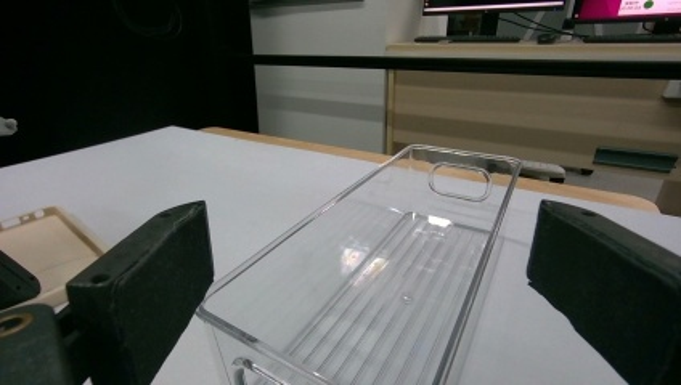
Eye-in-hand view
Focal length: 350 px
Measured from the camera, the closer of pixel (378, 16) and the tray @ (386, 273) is the tray @ (386, 273).
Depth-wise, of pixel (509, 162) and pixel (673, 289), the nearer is pixel (673, 289).
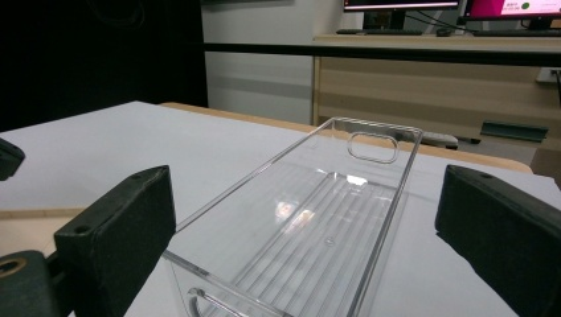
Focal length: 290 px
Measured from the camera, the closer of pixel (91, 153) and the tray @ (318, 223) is the tray @ (318, 223).
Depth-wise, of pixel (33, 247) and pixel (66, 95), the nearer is pixel (33, 247).
